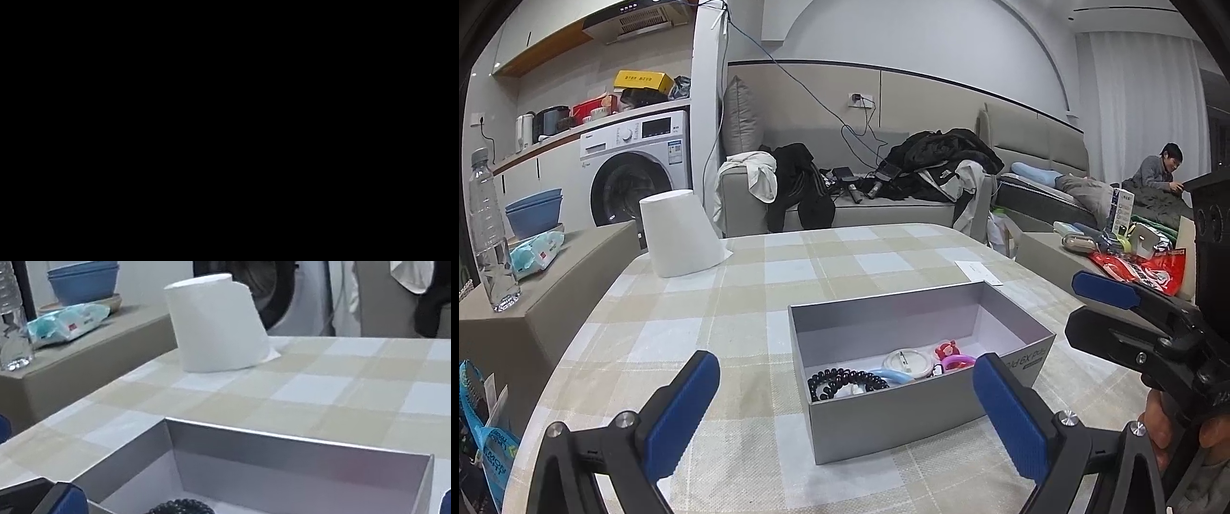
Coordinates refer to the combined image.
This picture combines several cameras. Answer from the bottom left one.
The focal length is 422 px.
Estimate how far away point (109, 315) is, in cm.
84.2
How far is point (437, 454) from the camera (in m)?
0.308
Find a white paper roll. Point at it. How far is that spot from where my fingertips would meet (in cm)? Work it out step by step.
Where the fingertips would meet: at (270, 481), depth ~ 12.9 cm
White paper roll: at (218, 325), depth ~ 54.9 cm
Forward = object depth - fingertip depth = 54.9 - 12.9 = 42.0 cm
Right of the fingertips ~ -6.5 cm
Down from the fingertips ~ -8.9 cm
Total distance = sqrt(forward**2 + right**2 + down**2) = sqrt(42.0**2 + (-6.5)**2 + (-8.9)**2) = 43.4 cm
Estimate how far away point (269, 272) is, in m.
1.555
